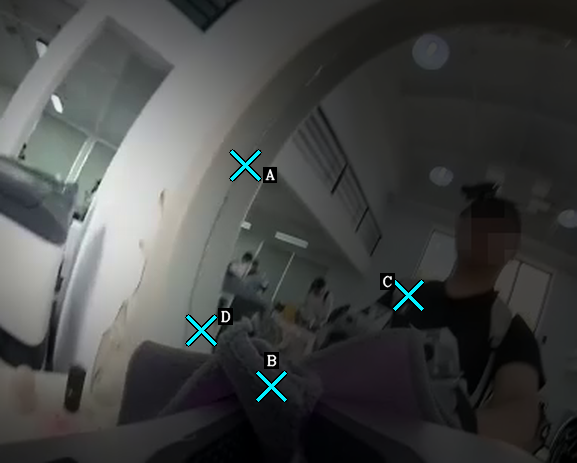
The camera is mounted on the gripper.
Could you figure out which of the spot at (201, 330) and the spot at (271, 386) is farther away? spot at (201, 330)
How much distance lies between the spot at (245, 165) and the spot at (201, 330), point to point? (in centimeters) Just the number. 17.1
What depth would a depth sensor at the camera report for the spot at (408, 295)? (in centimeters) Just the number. 59.0
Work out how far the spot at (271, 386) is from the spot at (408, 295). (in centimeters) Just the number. 63.6
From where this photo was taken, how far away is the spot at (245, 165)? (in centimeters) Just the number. 23.6
